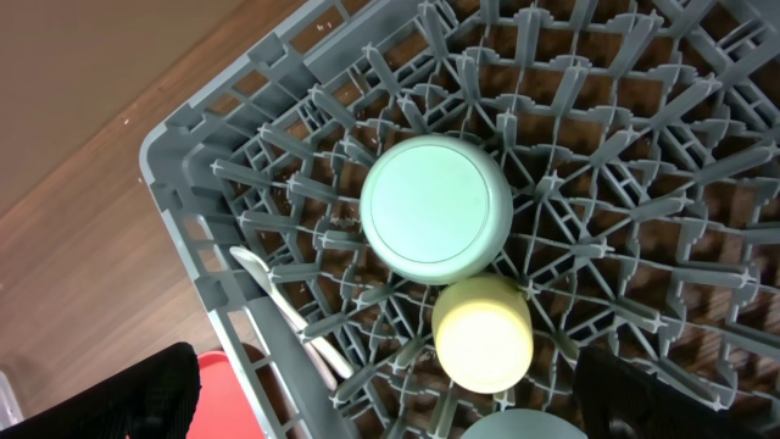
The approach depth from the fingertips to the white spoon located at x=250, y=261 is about 23.4 centimeters.
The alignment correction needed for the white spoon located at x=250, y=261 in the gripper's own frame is 12.4 centimeters to the left and 11.1 centimeters down.
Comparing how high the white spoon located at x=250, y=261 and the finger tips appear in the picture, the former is higher.
